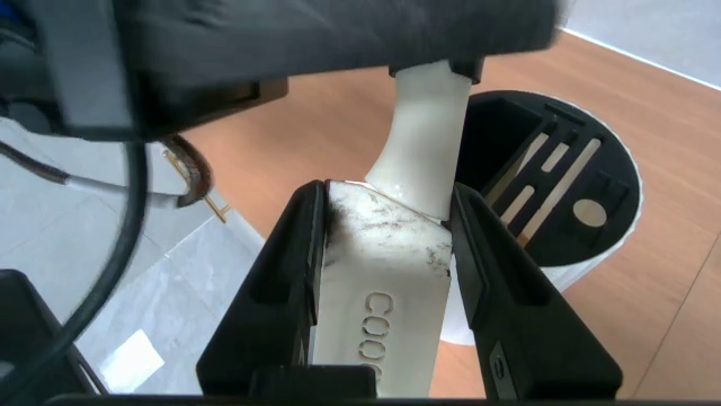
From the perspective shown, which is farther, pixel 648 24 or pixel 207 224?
pixel 207 224

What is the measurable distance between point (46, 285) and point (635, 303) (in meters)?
1.339

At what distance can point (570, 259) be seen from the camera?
0.695ft

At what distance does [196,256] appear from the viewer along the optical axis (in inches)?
52.33

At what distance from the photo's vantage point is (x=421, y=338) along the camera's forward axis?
0.131 meters

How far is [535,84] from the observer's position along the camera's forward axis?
57.3 centimetres

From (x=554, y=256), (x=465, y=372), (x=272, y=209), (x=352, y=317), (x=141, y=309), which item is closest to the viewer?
(x=352, y=317)

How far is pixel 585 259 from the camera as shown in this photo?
0.693 feet

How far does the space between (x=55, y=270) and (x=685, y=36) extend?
4.776ft

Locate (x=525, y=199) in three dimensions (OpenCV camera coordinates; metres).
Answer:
(0.107, -0.001, 0.236)

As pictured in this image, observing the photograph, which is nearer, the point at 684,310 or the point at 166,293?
the point at 684,310

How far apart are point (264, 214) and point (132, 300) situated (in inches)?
42.29

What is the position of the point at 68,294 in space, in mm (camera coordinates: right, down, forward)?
(-866, 280, 1086)

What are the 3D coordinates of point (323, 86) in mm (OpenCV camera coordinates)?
(-59, -192, 616)

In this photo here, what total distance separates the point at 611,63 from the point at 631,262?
1.122ft

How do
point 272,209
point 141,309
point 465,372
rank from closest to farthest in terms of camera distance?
point 465,372 → point 272,209 → point 141,309

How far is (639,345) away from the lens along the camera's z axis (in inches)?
14.10

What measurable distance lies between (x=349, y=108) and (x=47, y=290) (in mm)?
1056

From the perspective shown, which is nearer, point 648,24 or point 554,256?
point 554,256

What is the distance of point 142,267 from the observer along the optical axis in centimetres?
127.3

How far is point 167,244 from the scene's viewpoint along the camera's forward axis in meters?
1.307

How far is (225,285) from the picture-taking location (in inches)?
49.88
